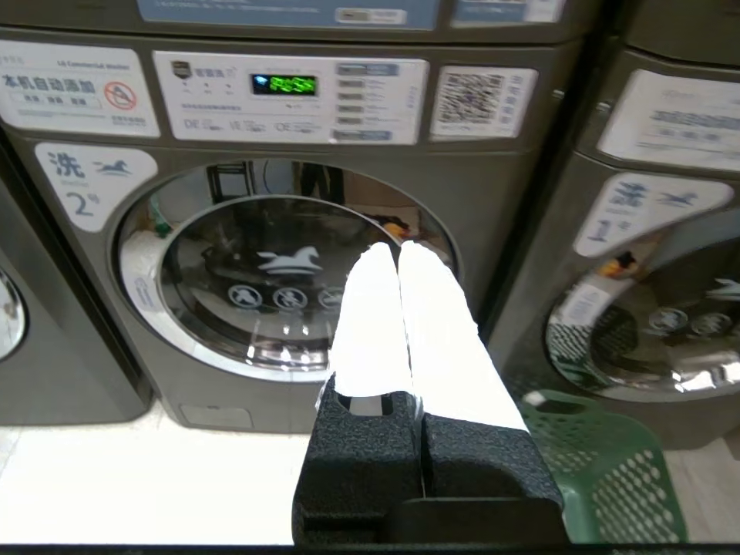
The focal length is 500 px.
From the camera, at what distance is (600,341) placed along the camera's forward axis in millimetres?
911

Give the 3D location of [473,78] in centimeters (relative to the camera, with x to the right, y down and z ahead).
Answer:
(11.1, -21.3, 54.5)

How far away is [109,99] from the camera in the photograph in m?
0.542

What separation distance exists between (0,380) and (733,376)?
1480mm

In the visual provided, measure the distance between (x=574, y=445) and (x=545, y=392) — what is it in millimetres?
225

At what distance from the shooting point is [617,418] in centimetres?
101.6

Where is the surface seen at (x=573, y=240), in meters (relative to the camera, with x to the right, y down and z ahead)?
(0.287, -0.052, 0.724)

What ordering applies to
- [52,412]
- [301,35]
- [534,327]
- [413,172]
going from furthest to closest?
[52,412]
[534,327]
[413,172]
[301,35]

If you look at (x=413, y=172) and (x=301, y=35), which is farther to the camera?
(x=413, y=172)

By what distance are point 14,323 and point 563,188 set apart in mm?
942

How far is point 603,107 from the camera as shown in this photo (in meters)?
0.583

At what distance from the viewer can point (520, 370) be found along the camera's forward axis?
1.010 m

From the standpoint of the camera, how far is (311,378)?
1.017m

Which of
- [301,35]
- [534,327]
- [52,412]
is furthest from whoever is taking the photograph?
[52,412]

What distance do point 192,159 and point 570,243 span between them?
0.523m

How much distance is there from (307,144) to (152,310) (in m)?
0.439

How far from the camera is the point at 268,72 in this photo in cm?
51.9

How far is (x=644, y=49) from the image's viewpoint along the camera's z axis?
20.61 inches

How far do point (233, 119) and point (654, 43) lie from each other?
446 mm

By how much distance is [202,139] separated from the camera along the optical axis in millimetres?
582

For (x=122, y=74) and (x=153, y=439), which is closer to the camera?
(x=122, y=74)

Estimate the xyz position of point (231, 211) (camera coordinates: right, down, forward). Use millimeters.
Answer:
(-192, -91, 695)

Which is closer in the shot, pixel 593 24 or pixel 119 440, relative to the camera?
pixel 593 24
